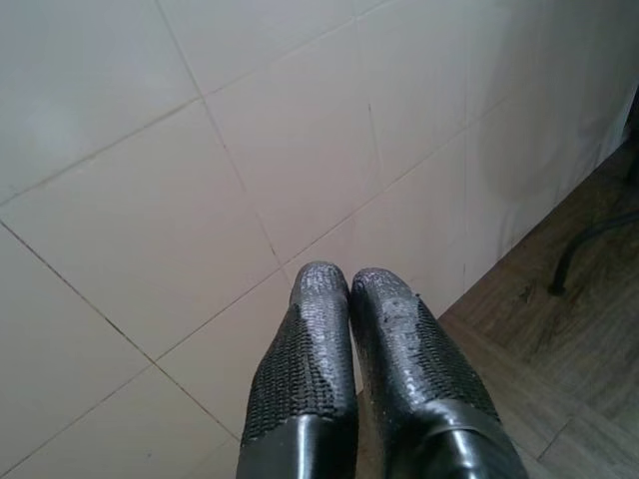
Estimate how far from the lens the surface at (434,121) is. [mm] ~588 mm.
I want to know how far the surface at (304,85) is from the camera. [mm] ~428 mm.
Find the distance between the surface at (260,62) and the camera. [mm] ~387 mm.
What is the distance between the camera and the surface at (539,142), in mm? ~825 mm.
